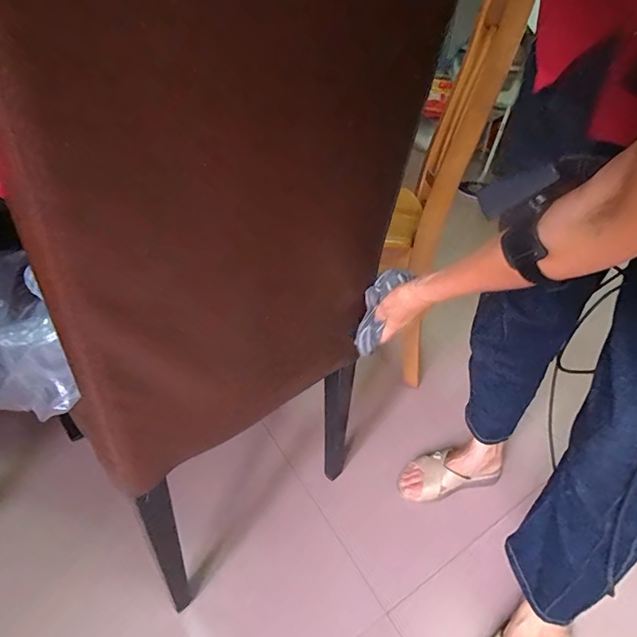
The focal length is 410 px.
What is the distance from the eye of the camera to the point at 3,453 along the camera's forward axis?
0.783m

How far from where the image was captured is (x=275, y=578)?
769mm

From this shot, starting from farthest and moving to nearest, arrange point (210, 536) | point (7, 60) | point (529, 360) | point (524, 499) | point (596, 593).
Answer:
point (524, 499), point (210, 536), point (529, 360), point (596, 593), point (7, 60)

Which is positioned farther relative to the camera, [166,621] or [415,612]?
[166,621]

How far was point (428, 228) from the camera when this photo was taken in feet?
2.604

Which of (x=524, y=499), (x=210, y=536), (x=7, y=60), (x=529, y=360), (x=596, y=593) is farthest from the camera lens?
(x=524, y=499)

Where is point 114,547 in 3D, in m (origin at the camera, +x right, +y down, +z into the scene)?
(-0.400, 0.449, 0.803)

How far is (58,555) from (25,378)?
0.493 metres

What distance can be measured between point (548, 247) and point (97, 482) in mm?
913

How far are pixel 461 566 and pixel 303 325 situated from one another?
0.548 metres

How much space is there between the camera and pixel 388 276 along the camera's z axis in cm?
56.2

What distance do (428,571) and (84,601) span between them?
0.619m

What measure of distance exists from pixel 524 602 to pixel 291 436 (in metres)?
0.496

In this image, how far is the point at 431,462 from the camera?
0.829m

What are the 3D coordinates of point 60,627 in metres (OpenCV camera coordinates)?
(-0.442, 0.529, 0.702)

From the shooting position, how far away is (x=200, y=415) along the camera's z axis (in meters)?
0.444

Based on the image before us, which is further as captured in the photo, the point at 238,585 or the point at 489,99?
the point at 238,585

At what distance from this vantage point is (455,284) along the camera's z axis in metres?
0.425

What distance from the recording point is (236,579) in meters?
0.782

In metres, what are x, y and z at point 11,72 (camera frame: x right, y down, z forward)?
(-0.166, -0.133, 0.218)

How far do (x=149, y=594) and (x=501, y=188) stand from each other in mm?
896

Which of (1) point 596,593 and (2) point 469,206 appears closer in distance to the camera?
(1) point 596,593

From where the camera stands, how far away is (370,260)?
0.534m
